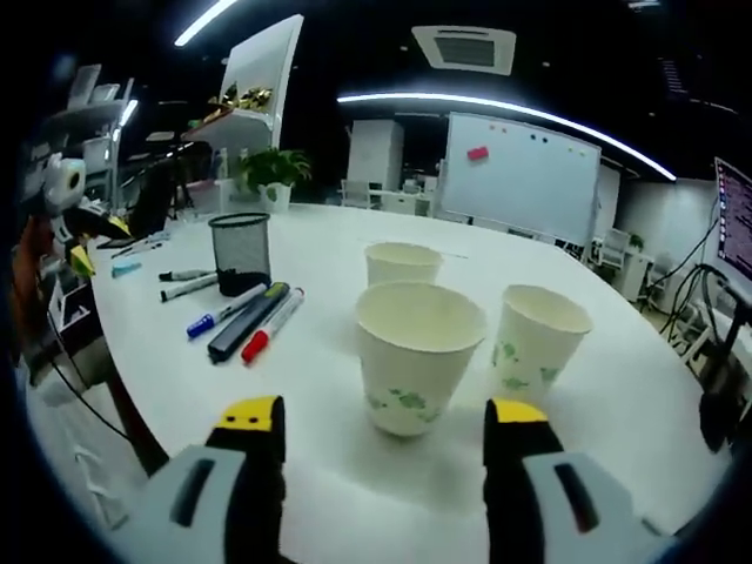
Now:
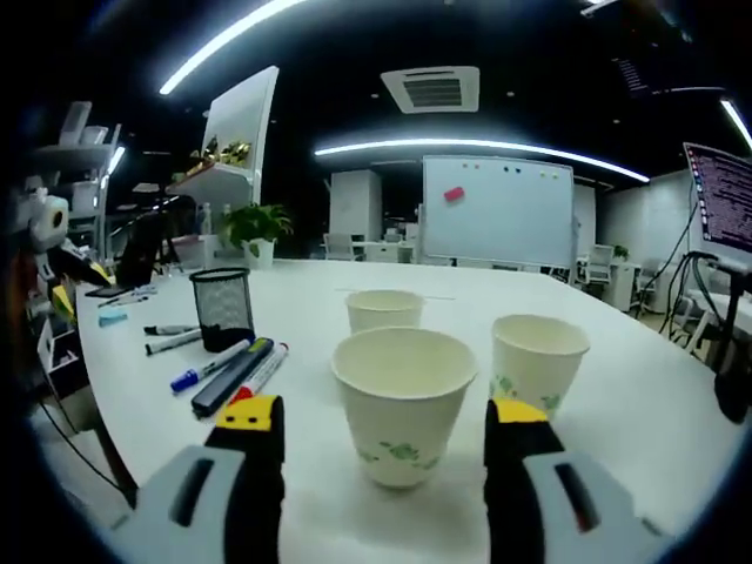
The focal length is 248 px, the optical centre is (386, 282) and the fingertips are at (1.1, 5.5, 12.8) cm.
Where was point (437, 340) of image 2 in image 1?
[452, 299]
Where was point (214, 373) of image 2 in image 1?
[230, 317]
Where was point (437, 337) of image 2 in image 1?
[452, 296]
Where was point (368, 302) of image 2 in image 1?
[386, 254]
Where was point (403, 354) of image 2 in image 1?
[418, 308]
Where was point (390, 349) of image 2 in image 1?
[407, 302]
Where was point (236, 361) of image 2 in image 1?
[253, 305]
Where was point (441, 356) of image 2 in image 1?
[454, 315]
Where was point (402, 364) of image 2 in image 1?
[416, 318]
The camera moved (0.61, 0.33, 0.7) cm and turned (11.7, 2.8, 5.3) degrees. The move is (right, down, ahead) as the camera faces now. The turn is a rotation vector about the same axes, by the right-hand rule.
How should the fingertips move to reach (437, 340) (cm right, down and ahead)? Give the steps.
Match in image 1: (452, 299)
Lens distortion: small
Without the rotation = (452, 299) rotated by (-11.7, -2.8, -5.3) degrees = (445, 345)
Shift in x = 445 - 437 = 8 px, too small to triangulate
Estimated depth: about 14.2 cm
Right of the camera = (x - centre x) * depth / focal length = (437 - 386) * 14.2 / 248 = 2.9 cm
Down from the camera = (y - centre y) * depth / focal length = (340 - 282) * 14.2 / 248 = 3.3 cm
From the fingertips = (right, down, depth) - fingertips = (2.9, 3.3, 14.2) - (1.1, 5.5, 12.8) = (1.8, -2.2, 1.4) cm
Between the fingers? no
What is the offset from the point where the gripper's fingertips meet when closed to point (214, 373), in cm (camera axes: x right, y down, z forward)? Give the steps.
Match in image 1: (230, 317)
Lens distortion: too large to triangulate
Estimated depth: about 20.7 cm
Right of the camera: about -18.6 cm
Down from the camera: about 9.8 cm
From the fingertips = (right, down, depth) - fingertips = (-18.6, 9.8, 20.7) - (1.1, 5.5, 12.8) = (-19.7, 4.3, 7.9) cm
Between the fingers? no
